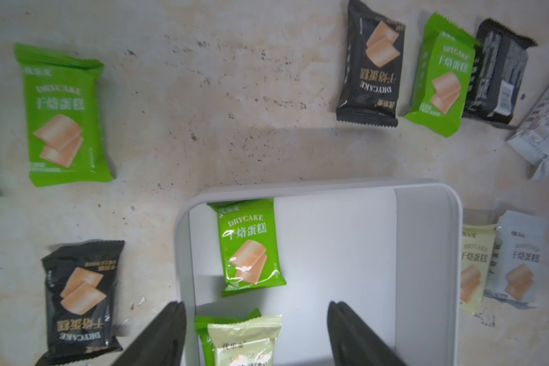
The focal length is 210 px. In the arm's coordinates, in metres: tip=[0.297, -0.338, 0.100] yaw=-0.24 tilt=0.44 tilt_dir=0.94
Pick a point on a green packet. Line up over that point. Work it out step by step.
Green packet: pixel (249, 245)
Going straight down, the gripper lands at: (233, 253)
Error right in the picture ≈ 0.011 m
Error up in the picture ≈ 0.004 m
Picture right, in the arm's axes = (cos(yaw), sin(yaw)) = (cos(-0.24), sin(-0.24)) = (0.971, -0.238)
Picture up, in the arm's axes = (-sin(yaw), cos(yaw)) = (0.238, 0.971)
Move = error right · picture right + error up · picture up = 0.011 · (0.971, -0.238) + 0.004 · (0.238, 0.971) = (0.012, 0.001) m
New position = tip + move = (0.297, -0.338) + (0.012, 0.001) = (0.309, -0.337) m
Length of the move = √(0.012² + 0.001²) = 0.012 m
Already lined up (within 0.02 m)? 0.012 < 0.02, so yes
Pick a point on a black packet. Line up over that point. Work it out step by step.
Black packet: pixel (80, 295)
Going straight down, the gripper lands at: (233, 253)
Error right in the picture ≈ -0.109 m
Error up in the picture ≈ -0.031 m
Picture right, in the arm's axes = (cos(yaw), sin(yaw)) = (cos(-0.24), sin(-0.24)) = (0.971, -0.238)
Picture up, in the arm's axes = (-sin(yaw), cos(yaw)) = (0.238, 0.971)
Move = error right · picture right + error up · picture up = -0.109 · (0.971, -0.238) + (-0.031) · (0.238, 0.971) = (-0.113, -0.004) m
New position = tip + move = (0.297, -0.338) + (-0.113, -0.004) = (0.184, -0.342) m
Length of the move = √((-0.113)² + (-0.004)²) = 0.113 m
Already lined up (within 0.02 m)? 0.113 ≥ 0.02, so no
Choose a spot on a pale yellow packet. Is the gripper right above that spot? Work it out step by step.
Pale yellow packet: pixel (243, 342)
Going straight down, the gripper lands at: (233, 253)
Error right in the picture ≈ 0.007 m
Error up in the picture ≈ -0.056 m
Picture right, in the arm's axes = (cos(yaw), sin(yaw)) = (cos(-0.24), sin(-0.24)) = (0.971, -0.238)
Picture up, in the arm's axes = (-sin(yaw), cos(yaw)) = (0.238, 0.971)
Move = error right · picture right + error up · picture up = 0.007 · (0.971, -0.238) + (-0.056) · (0.238, 0.971) = (-0.007, -0.056) m
New position = tip + move = (0.297, -0.338) + (-0.007, -0.056) = (0.290, -0.394) m
Length of the move = √((-0.007)² + (-0.056)²) = 0.056 m
Lined up (within 0.02 m)? 0.056 ≥ 0.02, so no
